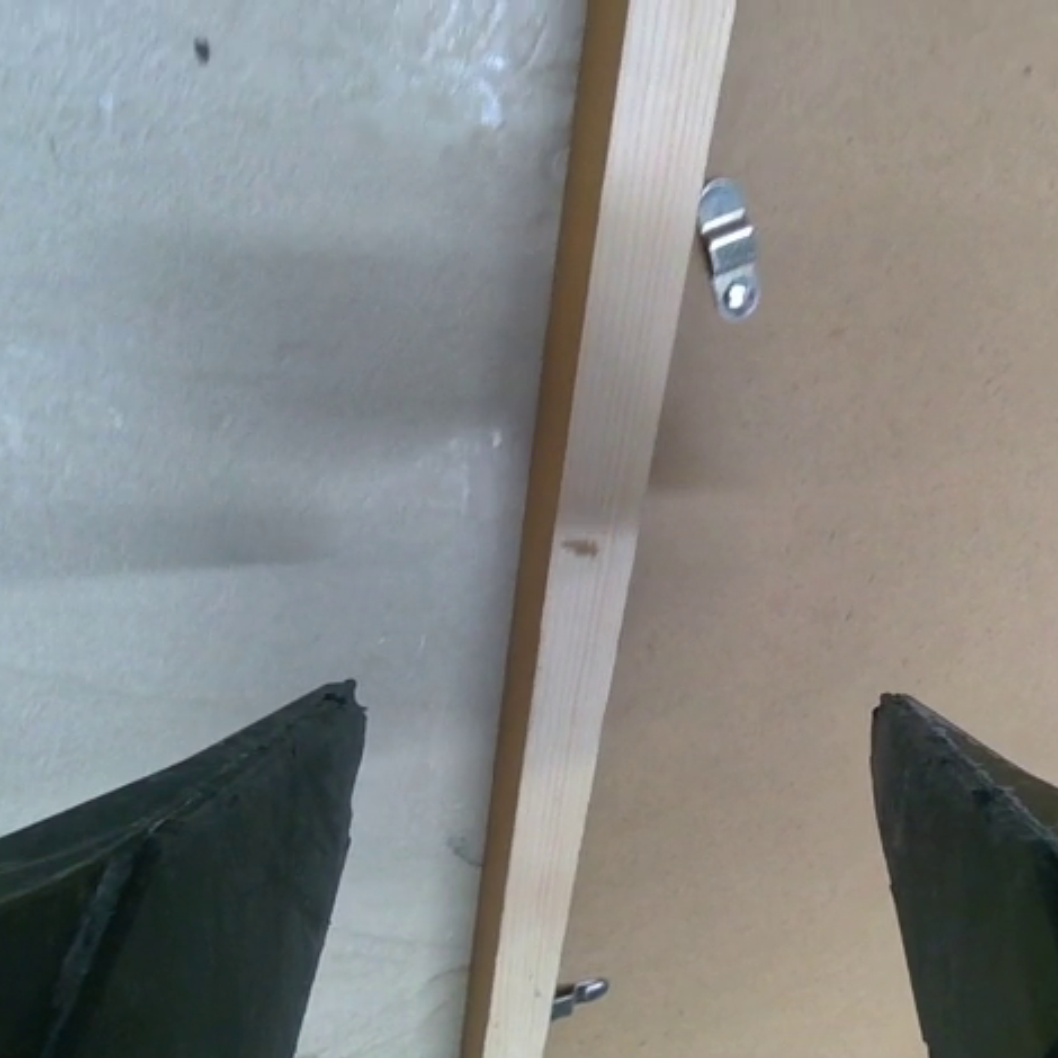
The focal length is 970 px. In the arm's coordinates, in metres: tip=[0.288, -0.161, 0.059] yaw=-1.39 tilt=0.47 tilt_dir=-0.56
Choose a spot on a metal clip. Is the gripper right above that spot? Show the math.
Metal clip: at (723, 226)
Where the gripper would land: (561, 593)
Error right in the picture: about 0.031 m
Error up in the picture: about 0.062 m
Picture right, in the arm's axes = (cos(yaw), sin(yaw)) = (cos(-1.39), sin(-1.39)) = (0.180, -0.984)
Picture up, in the arm's axes = (-sin(yaw), cos(yaw)) = (0.984, 0.180)
Move = error right * picture right + error up * picture up = 0.031 * (0.180, -0.984) + 0.062 * (0.984, 0.180) = (0.067, -0.019) m
Target = tip + move = (0.288, -0.161) + (0.067, -0.019) = (0.355, -0.180) m
Distance to move = sqrt(0.067^2 + (-0.019)^2) = 0.070 m
Lined up (within 0.02 m)? 0.070 >= 0.02, so no
